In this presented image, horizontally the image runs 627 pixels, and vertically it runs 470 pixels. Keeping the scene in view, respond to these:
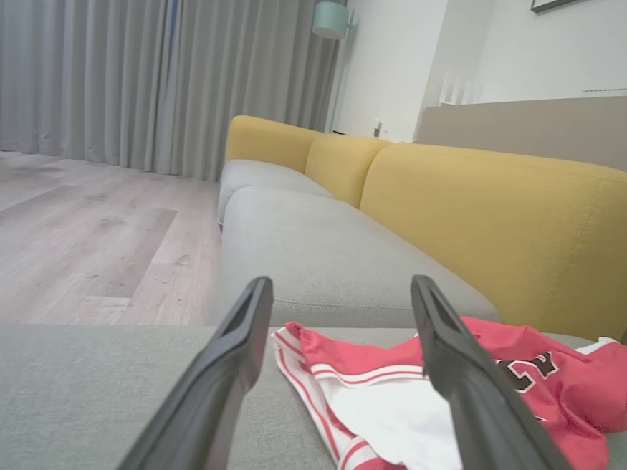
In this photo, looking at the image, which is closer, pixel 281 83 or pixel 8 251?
pixel 8 251

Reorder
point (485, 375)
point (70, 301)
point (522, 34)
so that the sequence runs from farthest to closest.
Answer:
point (522, 34) > point (70, 301) > point (485, 375)

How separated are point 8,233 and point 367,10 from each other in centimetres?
282.1

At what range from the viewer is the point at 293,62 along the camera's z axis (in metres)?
3.47

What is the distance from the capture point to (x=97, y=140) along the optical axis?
129.20 inches

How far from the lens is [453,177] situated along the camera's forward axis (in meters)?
1.05

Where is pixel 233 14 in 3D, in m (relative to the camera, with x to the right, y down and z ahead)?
(-0.696, -1.950, 3.253)

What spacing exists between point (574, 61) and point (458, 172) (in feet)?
2.69

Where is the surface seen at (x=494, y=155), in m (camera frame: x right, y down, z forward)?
(0.520, -0.228, 0.984)

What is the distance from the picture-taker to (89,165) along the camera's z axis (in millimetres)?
3115

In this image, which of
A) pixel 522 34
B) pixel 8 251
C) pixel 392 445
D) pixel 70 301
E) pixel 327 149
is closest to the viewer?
pixel 392 445

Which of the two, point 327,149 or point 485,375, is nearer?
point 485,375

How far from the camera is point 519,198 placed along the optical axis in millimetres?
791

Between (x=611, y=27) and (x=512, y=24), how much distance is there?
1.855 ft

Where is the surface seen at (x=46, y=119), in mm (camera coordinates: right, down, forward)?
(-2254, -979, 3128)

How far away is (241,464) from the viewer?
0.716ft

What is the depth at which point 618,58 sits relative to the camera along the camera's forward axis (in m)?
1.15

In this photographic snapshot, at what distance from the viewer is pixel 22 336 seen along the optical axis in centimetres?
33.5

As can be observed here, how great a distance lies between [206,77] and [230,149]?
1.01m

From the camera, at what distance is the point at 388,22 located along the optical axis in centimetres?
240.8

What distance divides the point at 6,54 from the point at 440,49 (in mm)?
3337

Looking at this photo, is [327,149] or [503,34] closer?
[503,34]

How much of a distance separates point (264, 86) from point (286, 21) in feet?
2.01
